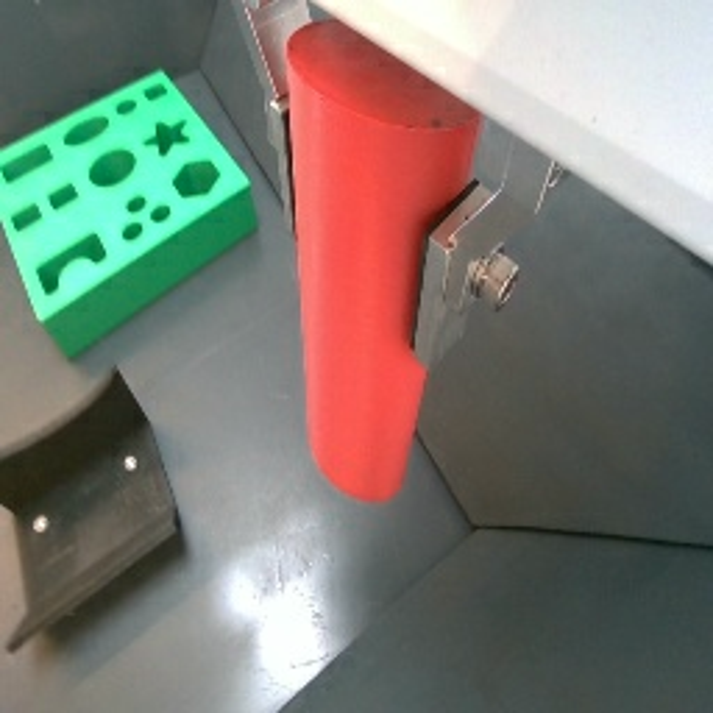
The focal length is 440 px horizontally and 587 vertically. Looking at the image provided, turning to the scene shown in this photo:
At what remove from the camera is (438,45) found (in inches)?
2.89

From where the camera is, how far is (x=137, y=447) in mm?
390

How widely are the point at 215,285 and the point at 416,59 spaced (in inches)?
17.07

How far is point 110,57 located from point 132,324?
1.113 ft

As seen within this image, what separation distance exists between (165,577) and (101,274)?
22.9 cm

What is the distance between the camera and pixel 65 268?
1.396 feet

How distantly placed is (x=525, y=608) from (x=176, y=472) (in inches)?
11.52

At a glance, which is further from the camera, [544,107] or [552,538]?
[552,538]

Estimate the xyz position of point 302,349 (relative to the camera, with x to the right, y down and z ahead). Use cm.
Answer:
(-4.7, -0.5, 44.4)

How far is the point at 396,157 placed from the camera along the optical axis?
102 millimetres

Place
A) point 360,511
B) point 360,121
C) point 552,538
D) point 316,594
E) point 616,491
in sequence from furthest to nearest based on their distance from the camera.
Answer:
point 360,511 → point 316,594 → point 552,538 → point 616,491 → point 360,121

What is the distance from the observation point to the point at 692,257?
0.879 feet

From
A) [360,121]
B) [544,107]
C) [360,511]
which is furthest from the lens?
[360,511]

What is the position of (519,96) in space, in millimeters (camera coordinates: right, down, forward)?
(27, -30, 67)

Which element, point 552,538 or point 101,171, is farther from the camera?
point 101,171

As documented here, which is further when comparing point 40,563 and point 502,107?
point 40,563

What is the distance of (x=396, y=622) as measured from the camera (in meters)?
0.31

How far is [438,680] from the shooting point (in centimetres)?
26.6

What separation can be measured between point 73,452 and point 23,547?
2.60 inches

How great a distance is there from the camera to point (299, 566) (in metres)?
0.35

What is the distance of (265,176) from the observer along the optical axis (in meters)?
0.56

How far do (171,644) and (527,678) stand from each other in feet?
0.83

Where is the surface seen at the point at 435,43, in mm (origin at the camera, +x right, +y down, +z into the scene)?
(15, -40, 73)
